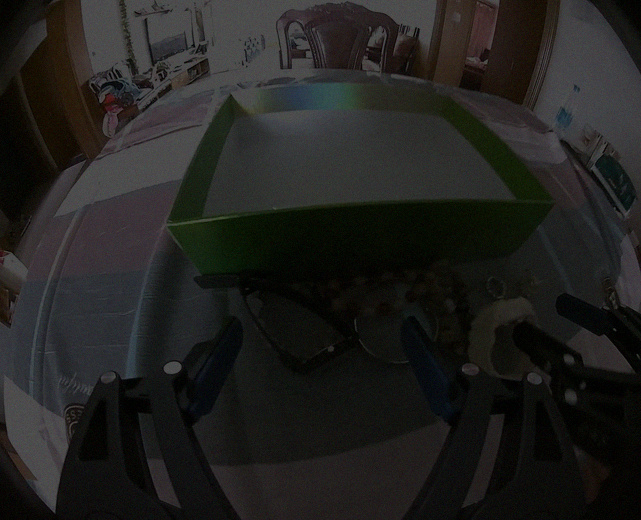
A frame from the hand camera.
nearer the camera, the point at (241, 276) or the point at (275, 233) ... The point at (275, 233)
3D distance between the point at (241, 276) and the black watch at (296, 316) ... 4.5 centimetres
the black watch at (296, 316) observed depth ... 16.1 centimetres
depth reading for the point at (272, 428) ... 11.7 centimetres
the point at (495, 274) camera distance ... 17.8 centimetres
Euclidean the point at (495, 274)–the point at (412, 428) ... 14.7 centimetres
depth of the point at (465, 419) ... 4.7 centimetres
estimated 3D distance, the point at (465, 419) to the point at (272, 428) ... 11.4 centimetres
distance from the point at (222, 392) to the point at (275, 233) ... 10.6 centimetres
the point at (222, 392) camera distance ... 12.8 centimetres
